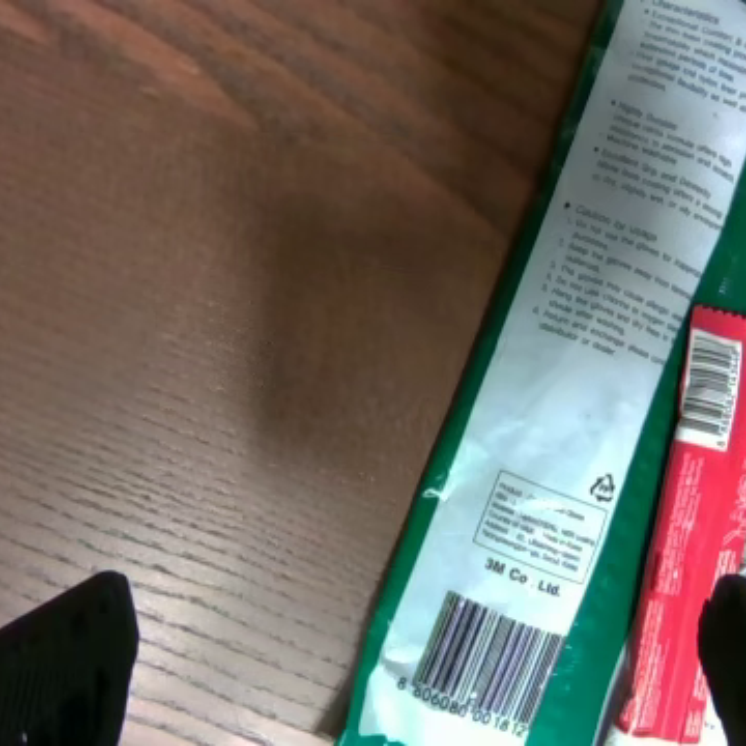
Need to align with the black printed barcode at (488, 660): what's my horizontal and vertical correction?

right 2.2 cm; down 8.5 cm

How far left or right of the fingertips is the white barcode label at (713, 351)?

right 8.7 cm

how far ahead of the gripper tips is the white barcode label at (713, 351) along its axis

10.7 cm

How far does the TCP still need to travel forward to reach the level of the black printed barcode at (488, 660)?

6.5 cm

